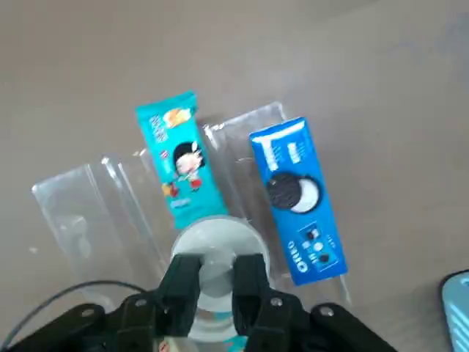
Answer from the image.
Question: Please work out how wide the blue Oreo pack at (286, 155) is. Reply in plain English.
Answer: 2.4 inches wide.

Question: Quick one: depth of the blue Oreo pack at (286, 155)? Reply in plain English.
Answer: 11.5 inches from the camera.

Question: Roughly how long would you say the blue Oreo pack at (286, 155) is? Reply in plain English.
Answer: around 6.8 inches

